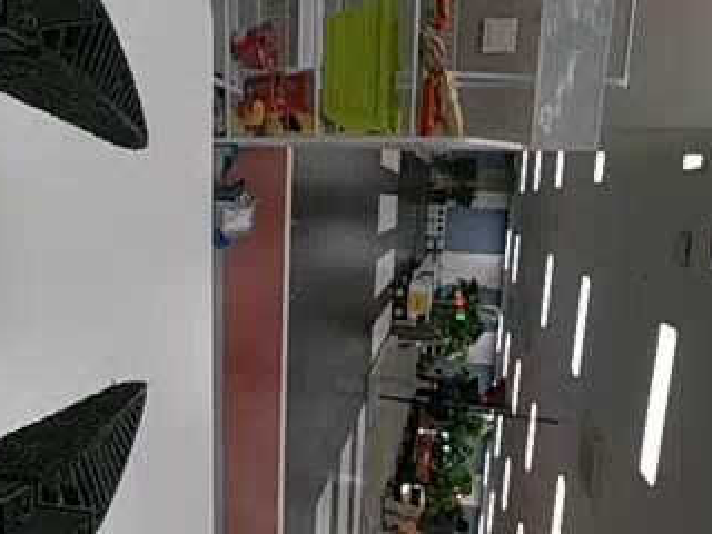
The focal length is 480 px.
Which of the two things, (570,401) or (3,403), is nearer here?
(3,403)

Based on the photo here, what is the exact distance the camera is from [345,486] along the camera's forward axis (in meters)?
5.503

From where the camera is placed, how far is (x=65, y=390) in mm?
323

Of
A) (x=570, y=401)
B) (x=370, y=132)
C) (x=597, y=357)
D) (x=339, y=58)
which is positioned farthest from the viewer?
(x=570, y=401)

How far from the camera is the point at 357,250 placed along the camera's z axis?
5.366 meters

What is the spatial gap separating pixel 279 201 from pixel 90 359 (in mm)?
2735

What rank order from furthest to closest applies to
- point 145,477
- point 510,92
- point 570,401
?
point 570,401 → point 510,92 → point 145,477

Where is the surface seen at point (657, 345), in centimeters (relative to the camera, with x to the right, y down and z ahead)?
(241.5, 63.3, 394.0)

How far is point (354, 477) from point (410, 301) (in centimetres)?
366.8

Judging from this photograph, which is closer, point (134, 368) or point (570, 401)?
point (134, 368)

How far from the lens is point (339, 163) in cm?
430.5

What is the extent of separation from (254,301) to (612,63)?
2.083 meters

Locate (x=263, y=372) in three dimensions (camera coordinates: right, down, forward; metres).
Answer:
(-0.590, 0.672, 3.050)

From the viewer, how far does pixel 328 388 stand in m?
4.538

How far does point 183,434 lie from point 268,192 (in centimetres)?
244.9

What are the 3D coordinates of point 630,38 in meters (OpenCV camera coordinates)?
(0.940, -0.783, 1.671)

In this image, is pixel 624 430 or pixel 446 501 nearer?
pixel 624 430

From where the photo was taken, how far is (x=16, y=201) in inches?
10.77

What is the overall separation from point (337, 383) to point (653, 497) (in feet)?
9.189

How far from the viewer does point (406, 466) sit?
31.657ft

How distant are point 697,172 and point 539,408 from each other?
18.359 ft

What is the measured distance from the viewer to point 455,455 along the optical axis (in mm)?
10274

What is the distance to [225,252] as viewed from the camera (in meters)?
2.400
